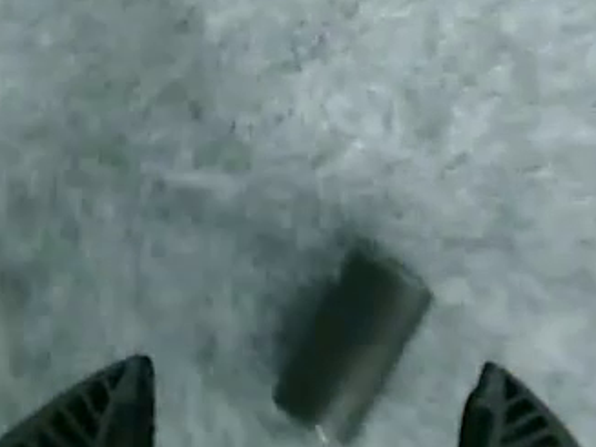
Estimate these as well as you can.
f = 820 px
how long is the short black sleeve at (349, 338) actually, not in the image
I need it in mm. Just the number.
34
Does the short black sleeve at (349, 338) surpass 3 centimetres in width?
No.
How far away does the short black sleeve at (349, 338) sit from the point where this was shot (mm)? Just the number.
153
